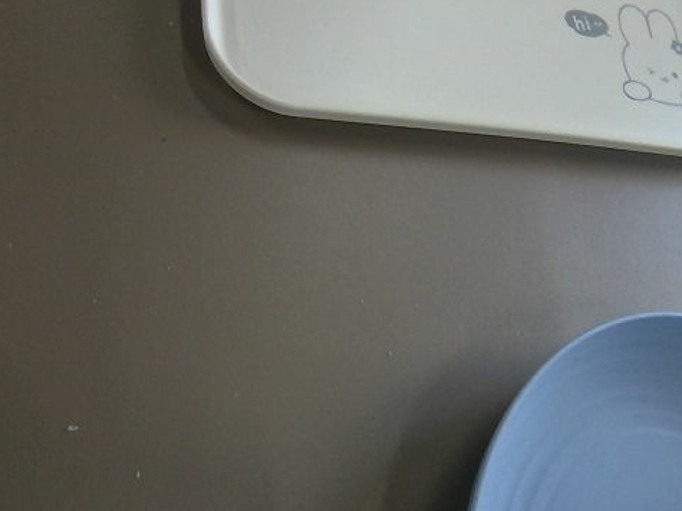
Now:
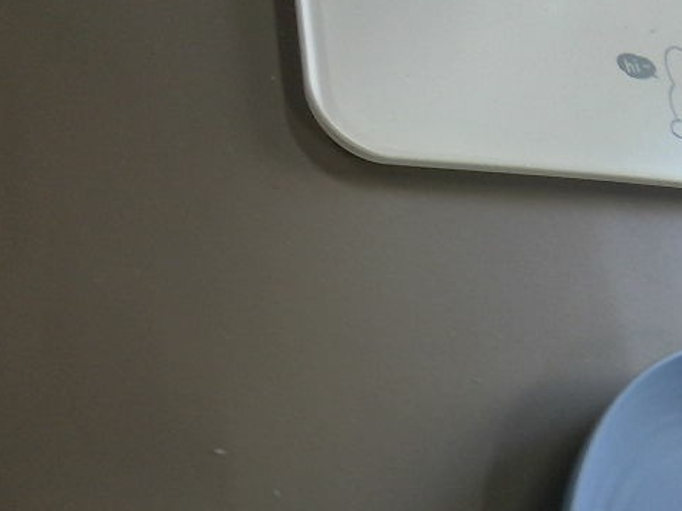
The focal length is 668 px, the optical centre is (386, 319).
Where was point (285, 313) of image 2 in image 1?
[169, 274]
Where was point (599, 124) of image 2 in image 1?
[541, 81]
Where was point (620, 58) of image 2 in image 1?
[569, 14]
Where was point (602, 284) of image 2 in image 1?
[538, 252]
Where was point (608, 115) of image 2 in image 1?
[551, 73]
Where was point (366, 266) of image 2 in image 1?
[268, 225]
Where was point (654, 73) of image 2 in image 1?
[606, 32]
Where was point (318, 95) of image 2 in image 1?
[218, 41]
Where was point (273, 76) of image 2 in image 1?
[170, 21]
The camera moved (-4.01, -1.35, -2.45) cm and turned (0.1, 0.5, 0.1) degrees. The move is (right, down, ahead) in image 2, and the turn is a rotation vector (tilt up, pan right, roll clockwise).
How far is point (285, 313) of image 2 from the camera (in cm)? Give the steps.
Same point in image 1: (169, 274)
Lens distortion: small
With the camera's turn undone = (169, 274) rotated by (-0.1, -0.5, -0.1) degrees = (162, 275)
Disparity in x = 162 − 285 = -123 px
Pixels from centre = 162 − 386 = -224 px
Depth = (focal length × move right − pixels from centre × move ahead) ÷ disparity = (668 × (-4.01) − (-224) × (-2.45)) ÷ (-123) = (-2678.68 − 548.8) ÷ (-123) = -3227.48 ÷ (-123) = 26.2 cm
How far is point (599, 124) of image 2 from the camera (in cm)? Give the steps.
Same point in image 1: (541, 81)
Lens distortion: small
With the camera's turn undone = (541, 81) rotated by (-0.1, -0.5, -0.1) degrees = (534, 83)
Disparity in x = 534 − 599 = -65 px
Pixels from centre = 534 − 386 = 148 px
Depth = (focal length × move right − pixels from centre × move ahead) ÷ disparity = (668 × (-4.01) − 148 × (-2.45)) ÷ (-65) = (-2678.68 − (-362.6)) ÷ (-65) = -2316.08 ÷ (-65) = 35.6 cm
